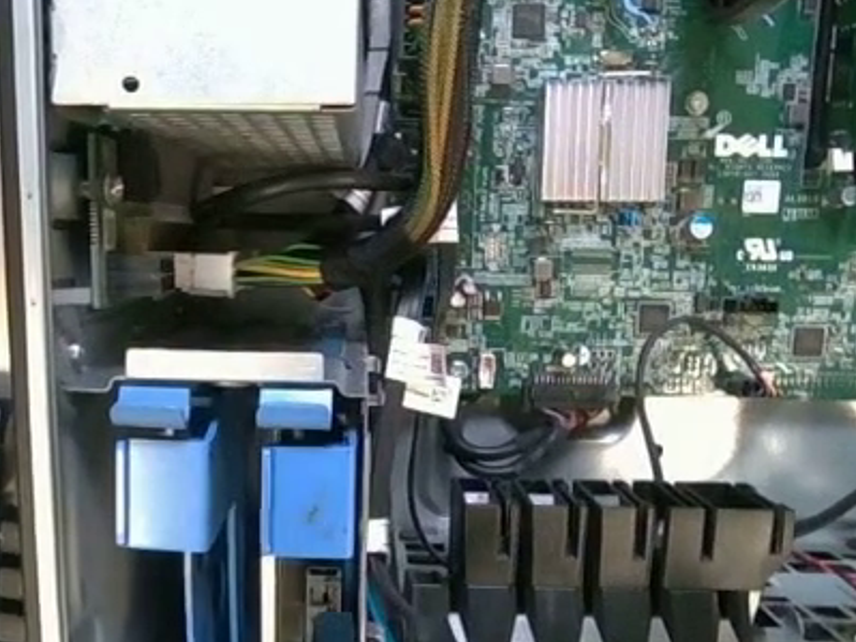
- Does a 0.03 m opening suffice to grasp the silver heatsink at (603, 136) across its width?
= nope
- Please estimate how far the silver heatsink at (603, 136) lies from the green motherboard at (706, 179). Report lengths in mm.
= 45
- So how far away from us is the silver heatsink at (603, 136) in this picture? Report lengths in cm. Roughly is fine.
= 30
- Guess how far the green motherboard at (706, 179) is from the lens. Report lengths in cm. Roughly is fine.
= 31
